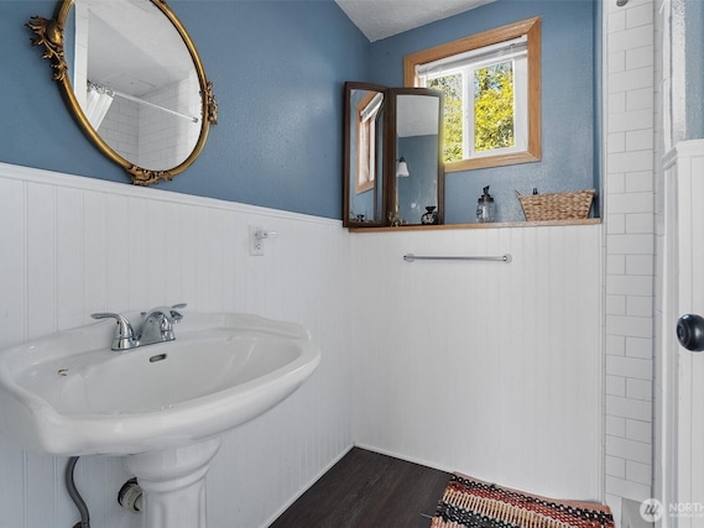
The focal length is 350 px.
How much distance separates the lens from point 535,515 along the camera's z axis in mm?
1413

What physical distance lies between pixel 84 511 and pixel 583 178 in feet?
7.55

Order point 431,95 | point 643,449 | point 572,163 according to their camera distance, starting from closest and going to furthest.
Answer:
point 643,449
point 572,163
point 431,95

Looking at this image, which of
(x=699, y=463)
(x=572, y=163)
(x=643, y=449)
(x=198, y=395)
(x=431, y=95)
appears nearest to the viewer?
(x=699, y=463)

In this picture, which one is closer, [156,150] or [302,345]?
[302,345]

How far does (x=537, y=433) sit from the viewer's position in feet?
5.09

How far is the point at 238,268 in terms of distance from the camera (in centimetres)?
131

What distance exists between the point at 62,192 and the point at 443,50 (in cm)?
213

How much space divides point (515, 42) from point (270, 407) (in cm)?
228

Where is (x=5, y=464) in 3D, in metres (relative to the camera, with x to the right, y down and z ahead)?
(-0.74, 0.43, 0.75)

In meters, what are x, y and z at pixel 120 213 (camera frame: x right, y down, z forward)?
(-0.63, -0.14, 0.96)

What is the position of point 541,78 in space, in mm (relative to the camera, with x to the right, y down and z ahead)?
(1030, -1008, 1870)

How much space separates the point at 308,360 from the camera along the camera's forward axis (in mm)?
752

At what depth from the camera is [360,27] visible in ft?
7.24

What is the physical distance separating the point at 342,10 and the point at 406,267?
1549 mm

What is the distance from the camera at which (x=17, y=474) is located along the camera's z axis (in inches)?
30.3

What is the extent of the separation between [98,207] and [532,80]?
210 centimetres

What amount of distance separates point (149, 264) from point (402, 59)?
6.69ft

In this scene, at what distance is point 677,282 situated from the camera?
2.29ft

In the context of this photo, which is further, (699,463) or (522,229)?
(522,229)

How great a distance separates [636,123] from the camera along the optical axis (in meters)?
1.32

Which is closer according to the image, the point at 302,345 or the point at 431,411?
the point at 302,345

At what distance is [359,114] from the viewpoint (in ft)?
6.71
